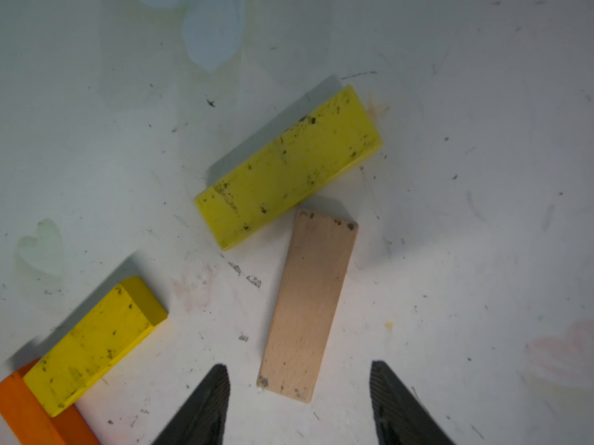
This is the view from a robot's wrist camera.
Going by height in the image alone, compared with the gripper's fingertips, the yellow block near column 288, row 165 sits higher.
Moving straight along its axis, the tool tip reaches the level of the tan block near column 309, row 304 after 34 mm.
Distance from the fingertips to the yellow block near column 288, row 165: 83 mm.
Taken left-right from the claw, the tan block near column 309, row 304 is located 7 mm right.
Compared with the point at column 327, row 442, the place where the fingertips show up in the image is higher.
